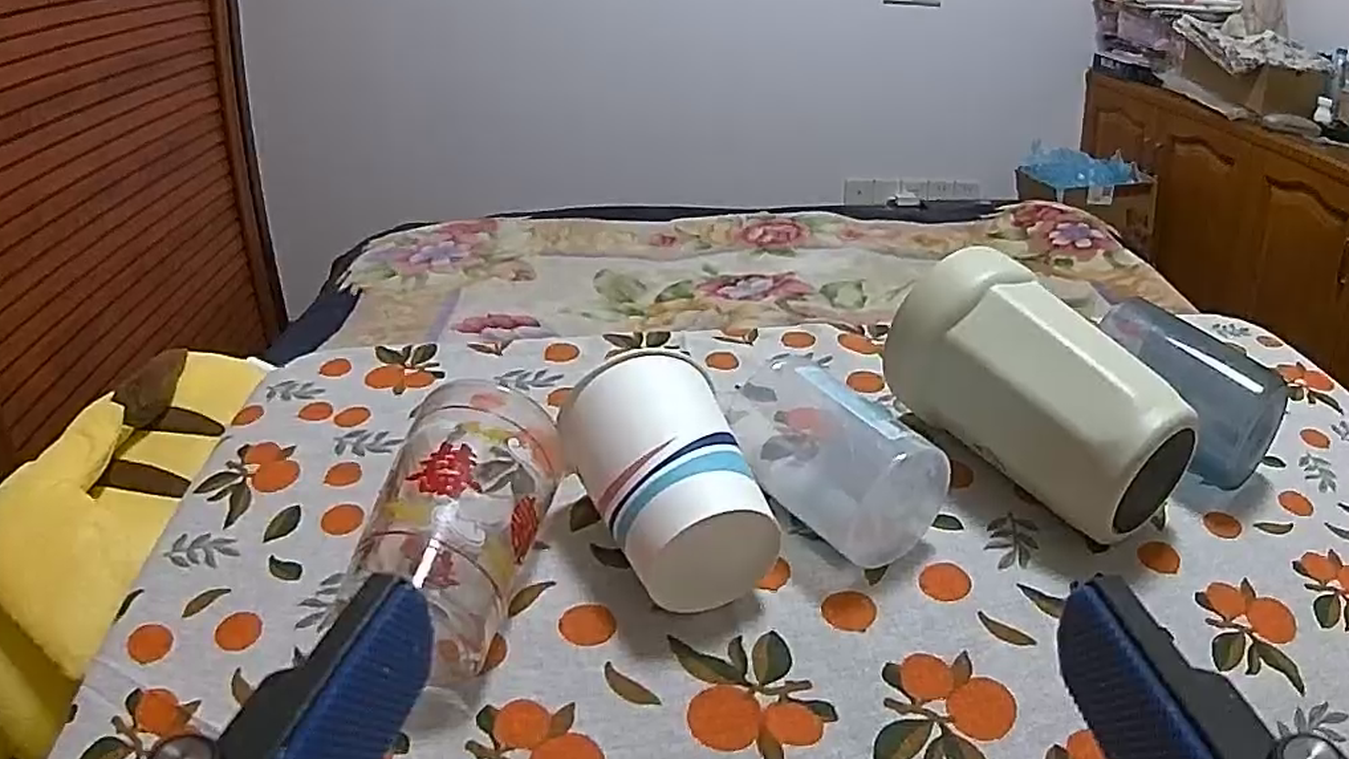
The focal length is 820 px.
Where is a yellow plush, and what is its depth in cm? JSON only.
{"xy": [59, 544], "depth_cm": 36.2}
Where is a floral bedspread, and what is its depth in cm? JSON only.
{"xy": [751, 270], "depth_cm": 131.3}
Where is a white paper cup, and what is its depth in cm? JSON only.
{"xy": [655, 455], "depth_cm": 28.3}
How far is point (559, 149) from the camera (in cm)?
214.7
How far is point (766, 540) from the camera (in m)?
0.280
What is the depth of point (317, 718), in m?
0.074
